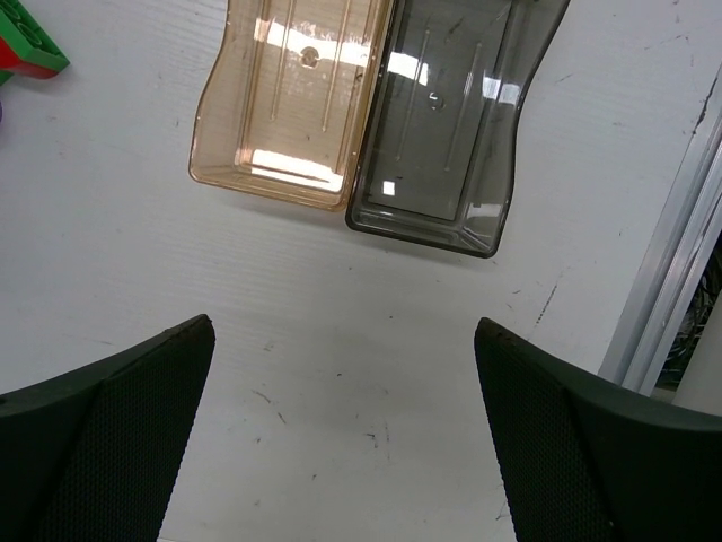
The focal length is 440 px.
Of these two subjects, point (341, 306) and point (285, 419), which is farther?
point (285, 419)

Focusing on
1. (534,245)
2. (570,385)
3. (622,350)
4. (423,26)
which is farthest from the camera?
(622,350)

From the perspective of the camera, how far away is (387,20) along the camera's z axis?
216 millimetres

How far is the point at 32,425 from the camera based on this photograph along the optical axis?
6.7 centimetres

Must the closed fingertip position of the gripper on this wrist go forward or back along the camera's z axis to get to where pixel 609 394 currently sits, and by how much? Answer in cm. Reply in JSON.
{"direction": "back", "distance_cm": 6.4}

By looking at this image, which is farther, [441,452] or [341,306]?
[441,452]

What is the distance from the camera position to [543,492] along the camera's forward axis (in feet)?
0.310

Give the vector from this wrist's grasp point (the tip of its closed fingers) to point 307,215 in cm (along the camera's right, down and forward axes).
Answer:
(-2.9, -5.7, 13.9)

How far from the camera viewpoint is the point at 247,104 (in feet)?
0.886

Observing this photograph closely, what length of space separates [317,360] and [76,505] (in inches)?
9.32

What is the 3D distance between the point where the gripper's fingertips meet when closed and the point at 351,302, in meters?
0.154

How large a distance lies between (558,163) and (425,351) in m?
0.153

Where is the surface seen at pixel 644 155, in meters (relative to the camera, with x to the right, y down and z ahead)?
(0.183, -0.079, 0.282)

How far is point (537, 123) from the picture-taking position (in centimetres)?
27.7

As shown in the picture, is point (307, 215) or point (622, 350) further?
point (622, 350)

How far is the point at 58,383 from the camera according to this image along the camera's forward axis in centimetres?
8.9

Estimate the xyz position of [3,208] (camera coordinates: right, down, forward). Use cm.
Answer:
(-23.3, -4.5, 28.4)

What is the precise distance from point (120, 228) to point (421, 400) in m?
0.239

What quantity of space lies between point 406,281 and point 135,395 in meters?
0.219

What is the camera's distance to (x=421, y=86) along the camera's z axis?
26.9cm

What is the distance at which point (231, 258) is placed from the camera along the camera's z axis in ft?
0.967

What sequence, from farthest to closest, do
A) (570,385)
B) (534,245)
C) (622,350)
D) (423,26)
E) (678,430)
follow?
(622,350) → (534,245) → (423,26) → (570,385) → (678,430)

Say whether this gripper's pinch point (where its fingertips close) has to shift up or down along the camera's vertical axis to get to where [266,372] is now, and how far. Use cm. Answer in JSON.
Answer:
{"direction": "down", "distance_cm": 5.1}

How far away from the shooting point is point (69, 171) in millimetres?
280

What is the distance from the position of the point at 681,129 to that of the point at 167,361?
0.325 m

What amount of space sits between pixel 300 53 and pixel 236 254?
0.132 m

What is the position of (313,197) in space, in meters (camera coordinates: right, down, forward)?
(-0.029, -0.048, 0.263)
